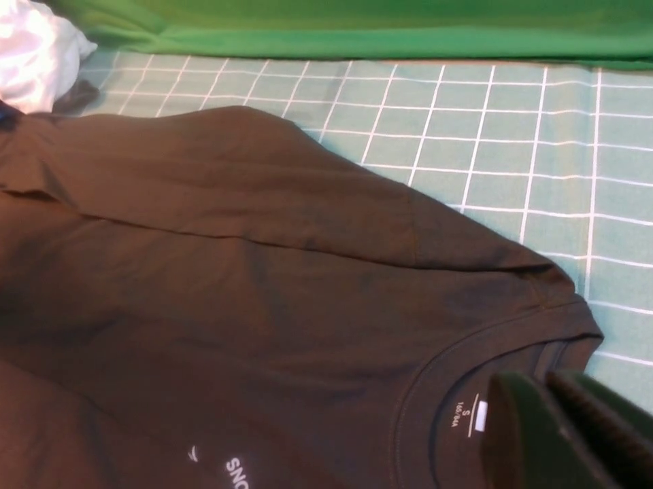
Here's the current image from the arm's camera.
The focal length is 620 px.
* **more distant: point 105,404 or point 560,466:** point 105,404
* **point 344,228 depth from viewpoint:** 520 millimetres
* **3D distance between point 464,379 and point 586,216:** 173 millimetres
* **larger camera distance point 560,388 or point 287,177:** point 287,177
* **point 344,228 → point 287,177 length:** 79 millimetres
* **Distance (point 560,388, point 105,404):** 436 millimetres
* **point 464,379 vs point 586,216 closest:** point 464,379
